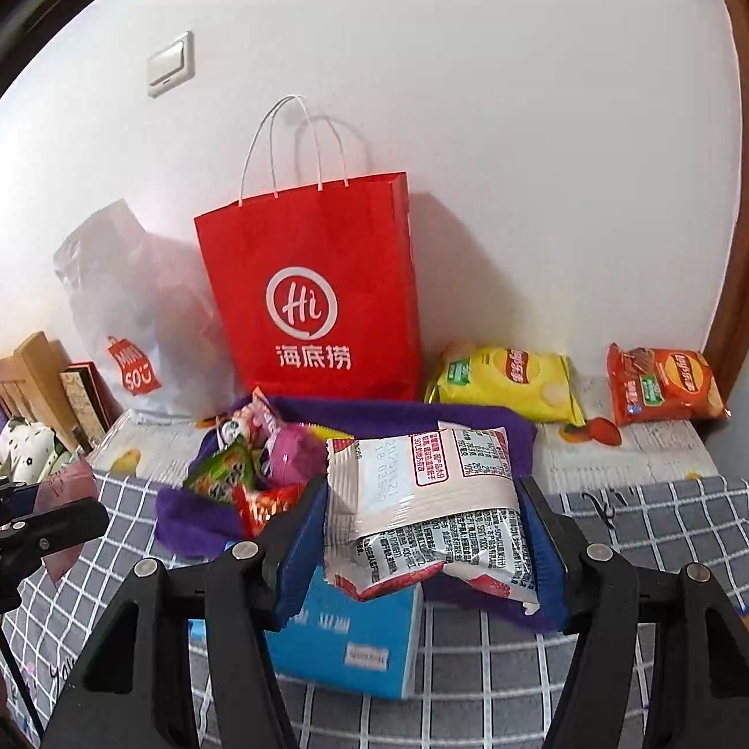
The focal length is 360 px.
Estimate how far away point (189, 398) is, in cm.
40.7
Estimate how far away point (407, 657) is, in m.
0.17
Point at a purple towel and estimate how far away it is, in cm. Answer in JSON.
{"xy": [195, 527], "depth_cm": 25.9}
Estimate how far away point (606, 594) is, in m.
0.06
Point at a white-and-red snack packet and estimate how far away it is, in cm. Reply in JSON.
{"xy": [417, 506], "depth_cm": 9.6}
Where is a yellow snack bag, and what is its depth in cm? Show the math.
Pixel: (526, 384)
Edge pixels: (439, 373), (571, 390)
Span in pixels = √((571 − 439)² + (390 − 373)²) = 133 px
Real span ≈ 16.2 cm
Depth = focal length × real span ÷ span in pixels = 360 × 16.2 ÷ 133 = 43.8 cm
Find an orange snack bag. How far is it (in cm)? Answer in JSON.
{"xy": [652, 384], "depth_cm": 39.5}
